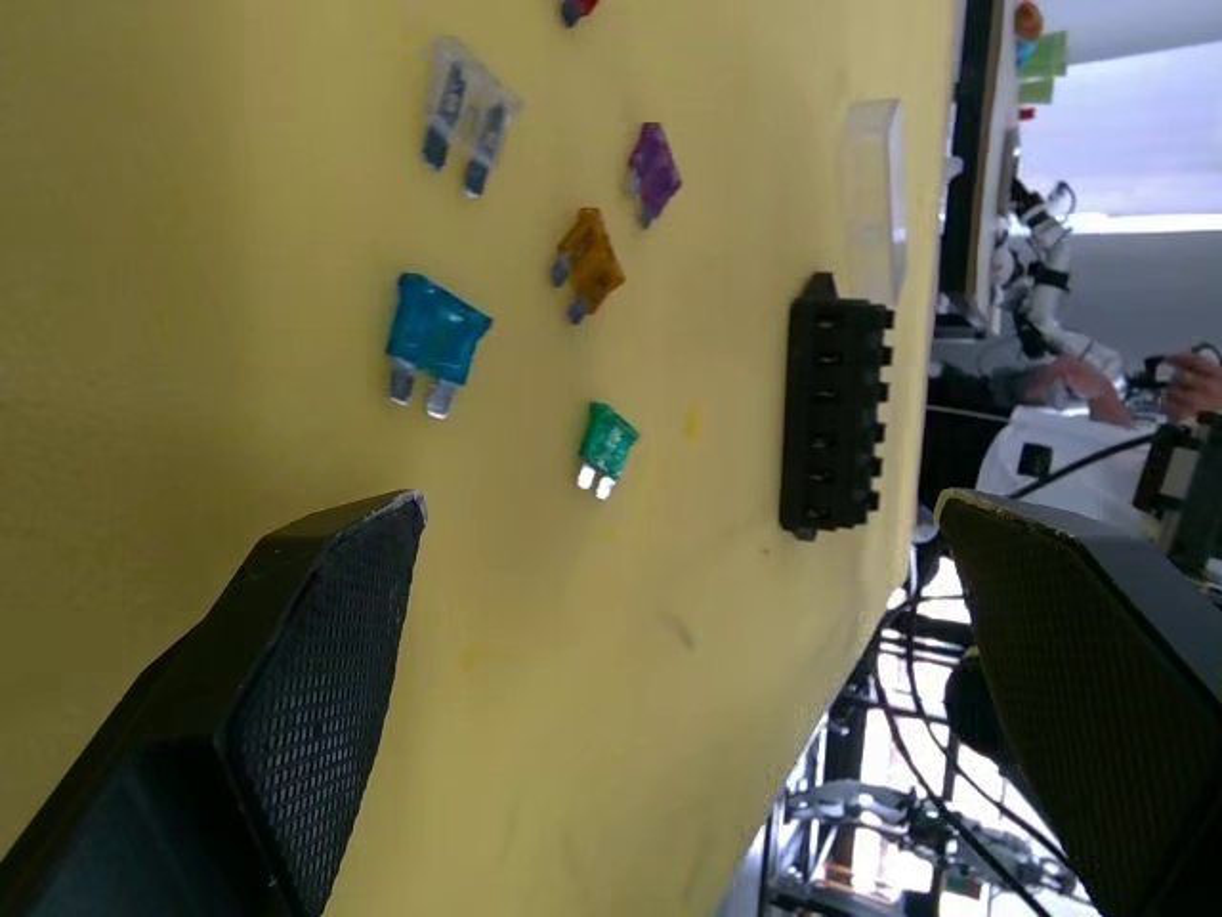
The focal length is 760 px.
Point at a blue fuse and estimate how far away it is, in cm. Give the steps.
Location: (434, 331)
Edges: (401, 404), (448, 293)
Size in the image = sqrt((448 - 401)**2 + (404 - 293)**2) = 121 px
True size ~ 1.9 cm
Depth = focal length * true size / size in the image = 760 * 1.9 / 121 = 11.9 cm
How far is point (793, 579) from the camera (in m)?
0.327
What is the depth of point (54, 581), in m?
0.072
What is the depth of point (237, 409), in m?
0.088
